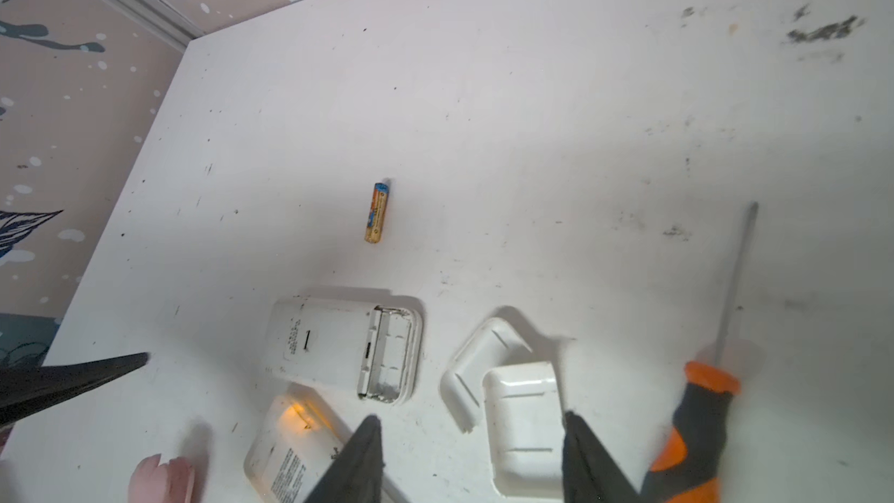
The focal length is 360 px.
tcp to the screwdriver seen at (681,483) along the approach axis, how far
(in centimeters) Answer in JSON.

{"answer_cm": 1.7}

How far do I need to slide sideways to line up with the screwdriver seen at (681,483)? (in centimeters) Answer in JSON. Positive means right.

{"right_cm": 7.8}

